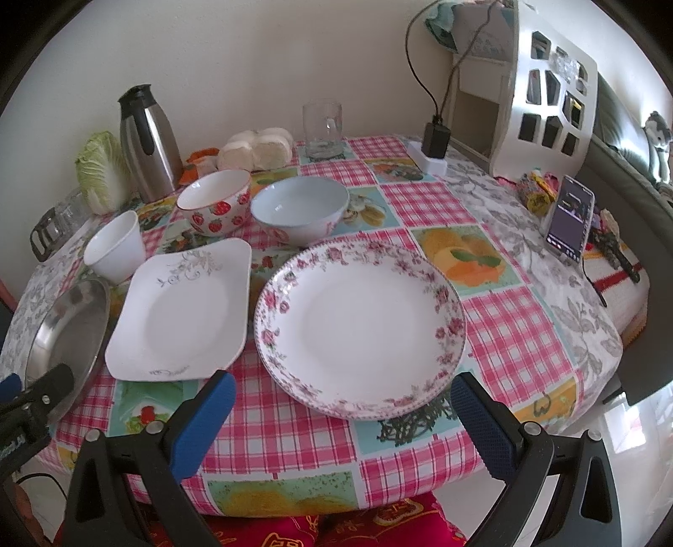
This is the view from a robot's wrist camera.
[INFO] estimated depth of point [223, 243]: 10.7 inches
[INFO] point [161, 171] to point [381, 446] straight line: 23.9 inches
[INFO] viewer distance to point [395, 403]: 6.8 inches
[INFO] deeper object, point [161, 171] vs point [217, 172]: point [161, 171]
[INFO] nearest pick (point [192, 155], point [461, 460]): point [461, 460]
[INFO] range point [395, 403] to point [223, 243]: 9.6 inches
